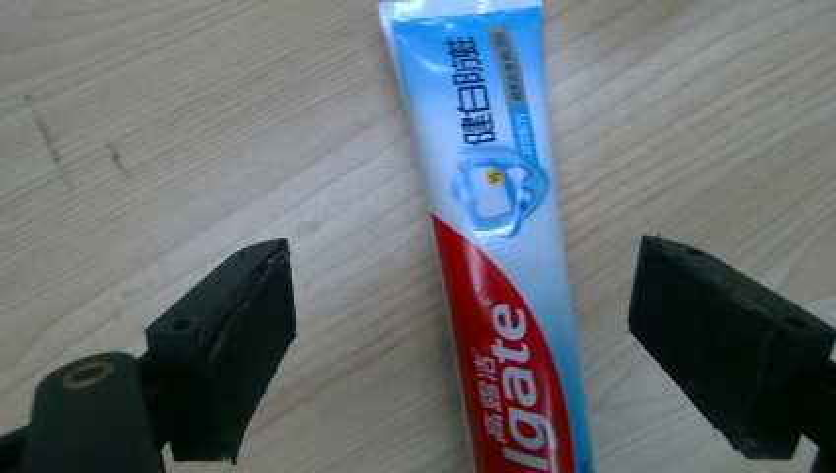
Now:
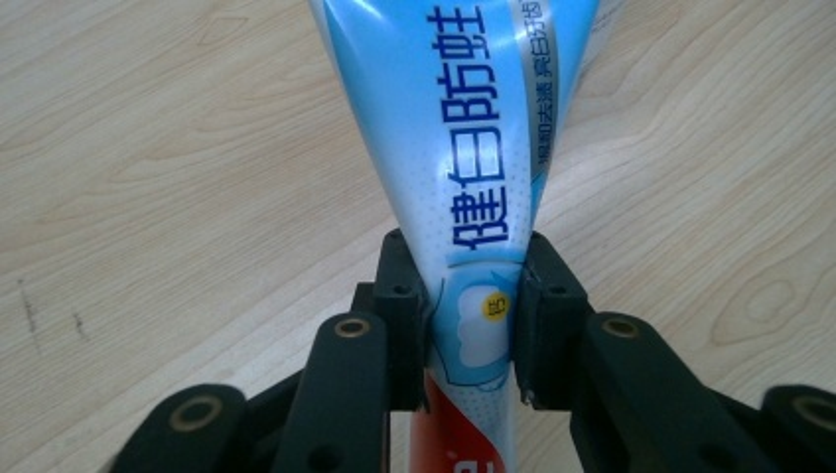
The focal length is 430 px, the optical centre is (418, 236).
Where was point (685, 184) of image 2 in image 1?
out of view
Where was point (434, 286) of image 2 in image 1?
moved
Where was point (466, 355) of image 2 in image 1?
moved
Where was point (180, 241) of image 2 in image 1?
[238, 56]
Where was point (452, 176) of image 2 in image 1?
moved
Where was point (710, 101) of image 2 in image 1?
out of view
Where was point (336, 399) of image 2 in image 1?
on the gripper
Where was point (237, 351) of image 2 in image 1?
[323, 200]
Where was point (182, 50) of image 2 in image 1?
out of view
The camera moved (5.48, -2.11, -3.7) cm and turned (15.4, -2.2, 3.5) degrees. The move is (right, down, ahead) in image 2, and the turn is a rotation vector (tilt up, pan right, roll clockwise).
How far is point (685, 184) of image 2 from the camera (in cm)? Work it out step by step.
Same point in image 1: out of view, so can't triangulate
Depth ≈ 20.3 cm
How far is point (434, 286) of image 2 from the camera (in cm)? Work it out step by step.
Same point in image 1: it moved, so can't triangulate
Depth ≈ 7.8 cm
